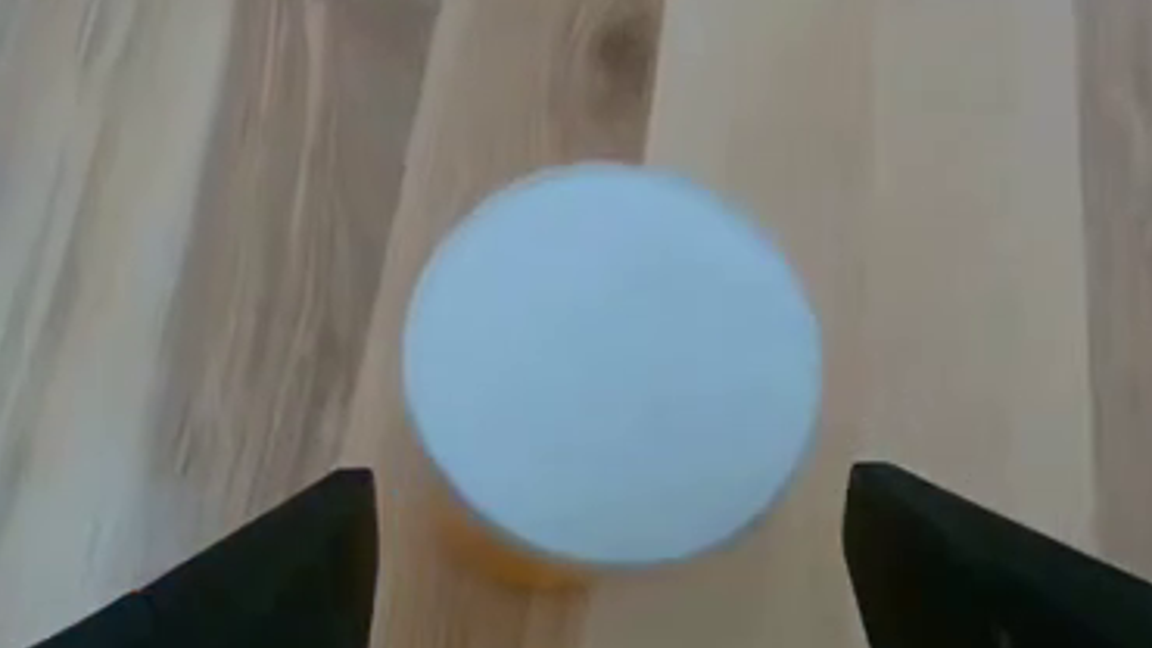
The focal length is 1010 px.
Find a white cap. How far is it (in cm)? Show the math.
Position in the image: (608, 322)
Endpoints: (403, 364), (820, 364)
Apparent size = 820 - 403 = 417 px
Real size: about 4.8 cm
Depth = focal length * real size / apparent size = 1010 * 4.8 / 417 = 11.6 cm
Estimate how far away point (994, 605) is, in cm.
7.6
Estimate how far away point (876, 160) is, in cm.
20.4
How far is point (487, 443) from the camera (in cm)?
11.1
